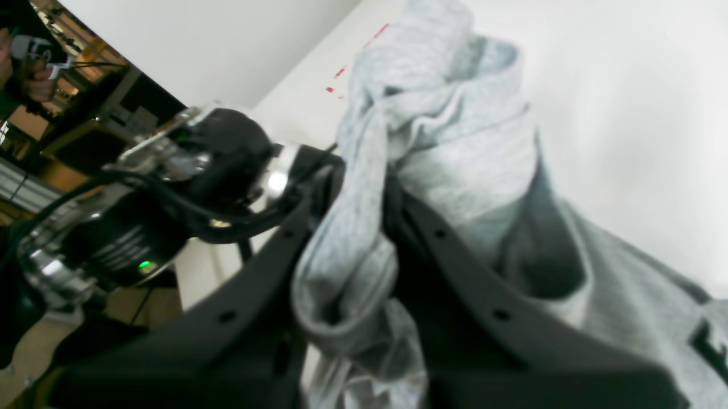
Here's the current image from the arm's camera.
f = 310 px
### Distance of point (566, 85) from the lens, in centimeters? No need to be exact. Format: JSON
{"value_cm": 30}

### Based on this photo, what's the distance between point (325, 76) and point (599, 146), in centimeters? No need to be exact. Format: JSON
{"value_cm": 42}

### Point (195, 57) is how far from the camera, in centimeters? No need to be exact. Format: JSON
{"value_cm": 61}

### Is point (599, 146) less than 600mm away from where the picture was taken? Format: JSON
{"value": true}

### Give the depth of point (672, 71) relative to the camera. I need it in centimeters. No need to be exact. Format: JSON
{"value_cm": 25}

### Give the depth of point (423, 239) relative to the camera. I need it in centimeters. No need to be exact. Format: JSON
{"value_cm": 8}

